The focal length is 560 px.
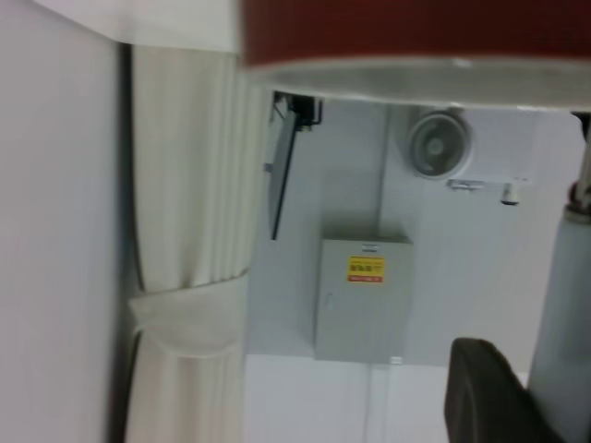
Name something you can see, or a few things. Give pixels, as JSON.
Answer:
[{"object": "spoon handle", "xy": [559, 315]}]

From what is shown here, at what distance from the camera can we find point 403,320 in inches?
119.74

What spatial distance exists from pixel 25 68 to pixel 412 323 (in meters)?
2.789

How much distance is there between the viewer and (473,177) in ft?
8.754

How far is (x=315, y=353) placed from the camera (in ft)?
10.111

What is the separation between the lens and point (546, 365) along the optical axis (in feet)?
0.401

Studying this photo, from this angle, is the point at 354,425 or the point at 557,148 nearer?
the point at 557,148

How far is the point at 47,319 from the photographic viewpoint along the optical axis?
1.878 feet

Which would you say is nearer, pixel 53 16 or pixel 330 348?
pixel 53 16

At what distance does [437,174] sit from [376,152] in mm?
663

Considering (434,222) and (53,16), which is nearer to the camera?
(53,16)

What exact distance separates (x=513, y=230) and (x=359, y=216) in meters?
0.802

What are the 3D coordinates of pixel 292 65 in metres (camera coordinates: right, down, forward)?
(0.000, -0.020, 0.069)

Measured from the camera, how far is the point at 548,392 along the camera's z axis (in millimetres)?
119

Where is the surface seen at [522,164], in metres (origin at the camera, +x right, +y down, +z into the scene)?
(1.094, -0.290, 2.676)

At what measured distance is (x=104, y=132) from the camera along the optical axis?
2.249 ft

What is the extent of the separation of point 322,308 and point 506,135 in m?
1.266

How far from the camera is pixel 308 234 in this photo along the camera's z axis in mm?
2965
